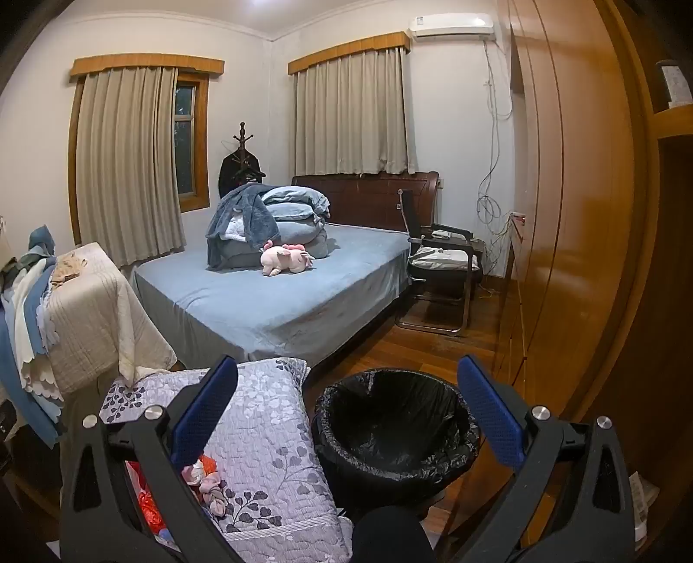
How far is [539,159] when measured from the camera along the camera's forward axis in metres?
0.653

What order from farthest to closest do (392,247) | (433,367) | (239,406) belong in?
(392,247), (433,367), (239,406)

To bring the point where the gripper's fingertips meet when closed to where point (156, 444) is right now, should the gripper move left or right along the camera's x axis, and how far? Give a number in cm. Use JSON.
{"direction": "left", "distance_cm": 5.5}

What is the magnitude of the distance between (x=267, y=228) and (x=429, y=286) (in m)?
1.443

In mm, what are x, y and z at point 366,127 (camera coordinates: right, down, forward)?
(178, -1575, 2324)

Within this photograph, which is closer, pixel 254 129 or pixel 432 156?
pixel 432 156

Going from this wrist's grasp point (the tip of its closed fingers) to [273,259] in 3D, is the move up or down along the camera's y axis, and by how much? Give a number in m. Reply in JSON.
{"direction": "up", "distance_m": 0.182}

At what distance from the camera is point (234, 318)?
1007 mm

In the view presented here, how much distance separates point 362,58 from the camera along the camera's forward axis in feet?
6.650

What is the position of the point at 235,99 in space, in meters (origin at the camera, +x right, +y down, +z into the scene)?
(-1.369, -2.240, 2.430)

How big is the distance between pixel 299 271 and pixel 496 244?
1.781 m

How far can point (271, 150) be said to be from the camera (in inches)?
119.62

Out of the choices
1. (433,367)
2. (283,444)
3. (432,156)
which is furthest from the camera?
(432,156)

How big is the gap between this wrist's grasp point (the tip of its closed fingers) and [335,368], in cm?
134.6

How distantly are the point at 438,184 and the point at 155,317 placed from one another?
2.637 meters

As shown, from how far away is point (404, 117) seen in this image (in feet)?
7.038

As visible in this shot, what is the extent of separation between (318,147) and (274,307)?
2.266m

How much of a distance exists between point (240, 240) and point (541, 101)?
5.497 feet

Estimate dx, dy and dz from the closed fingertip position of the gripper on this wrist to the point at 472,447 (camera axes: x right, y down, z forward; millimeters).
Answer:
(227, 262, 254)

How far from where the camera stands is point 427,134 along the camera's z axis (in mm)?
2176

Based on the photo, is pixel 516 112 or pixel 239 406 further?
pixel 516 112

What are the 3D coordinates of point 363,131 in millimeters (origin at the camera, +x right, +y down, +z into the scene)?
(152, -1538, 2353)

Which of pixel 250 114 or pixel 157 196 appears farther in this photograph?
pixel 250 114

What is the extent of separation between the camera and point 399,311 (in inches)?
79.06

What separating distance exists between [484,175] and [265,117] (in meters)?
2.690

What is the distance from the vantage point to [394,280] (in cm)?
184.1

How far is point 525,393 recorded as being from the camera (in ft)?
1.495
